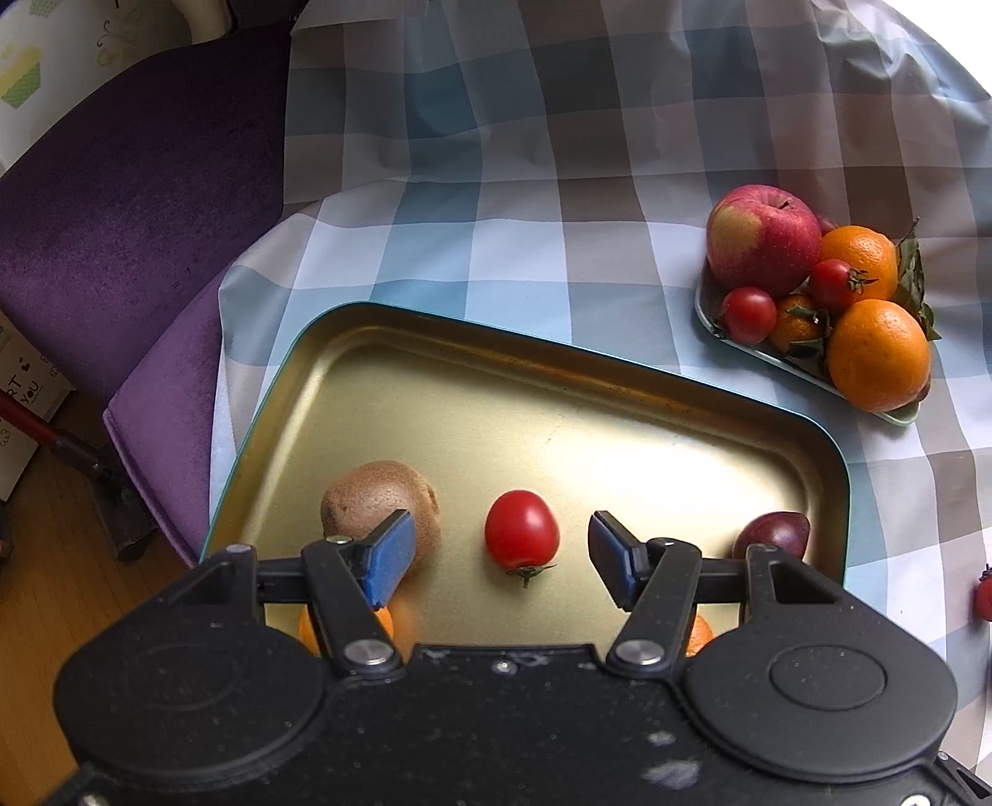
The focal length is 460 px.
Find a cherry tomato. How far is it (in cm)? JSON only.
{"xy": [521, 529], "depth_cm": 19.8}
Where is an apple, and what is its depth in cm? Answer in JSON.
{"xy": [759, 239], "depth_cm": 22.5}
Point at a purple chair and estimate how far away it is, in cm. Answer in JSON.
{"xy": [124, 247], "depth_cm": 24.9}
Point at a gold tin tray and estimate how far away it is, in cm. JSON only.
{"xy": [470, 385], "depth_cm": 25.6}
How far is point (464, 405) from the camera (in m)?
0.25
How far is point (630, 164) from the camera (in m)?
0.34
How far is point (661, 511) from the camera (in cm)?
22.5
